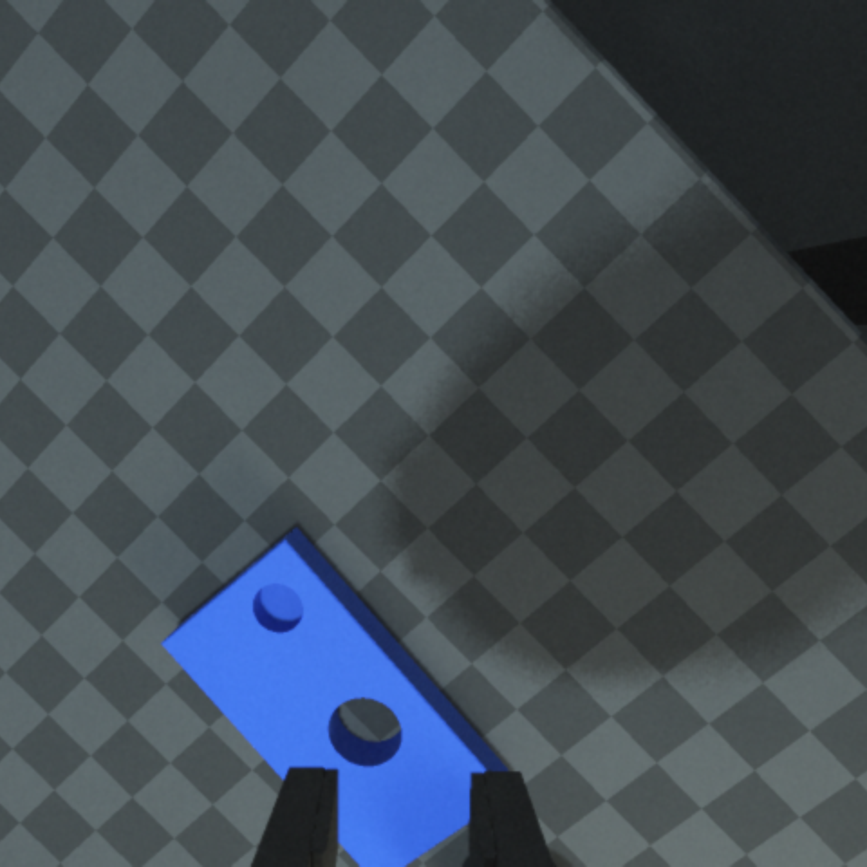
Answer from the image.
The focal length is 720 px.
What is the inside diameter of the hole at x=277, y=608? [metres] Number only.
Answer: 0.017
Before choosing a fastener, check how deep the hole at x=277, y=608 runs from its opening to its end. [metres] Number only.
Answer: 0.008
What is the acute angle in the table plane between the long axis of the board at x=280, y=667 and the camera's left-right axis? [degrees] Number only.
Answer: 50
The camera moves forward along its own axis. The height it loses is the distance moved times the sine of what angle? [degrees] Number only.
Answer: 79
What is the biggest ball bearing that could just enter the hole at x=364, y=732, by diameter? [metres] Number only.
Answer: 0.025
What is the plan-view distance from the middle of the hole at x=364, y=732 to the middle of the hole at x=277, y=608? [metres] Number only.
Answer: 0.050
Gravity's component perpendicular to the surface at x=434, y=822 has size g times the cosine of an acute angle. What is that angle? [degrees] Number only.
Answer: 0
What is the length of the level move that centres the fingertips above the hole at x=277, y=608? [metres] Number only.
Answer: 0.052
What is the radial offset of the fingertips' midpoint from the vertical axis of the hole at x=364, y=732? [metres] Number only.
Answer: 0.049
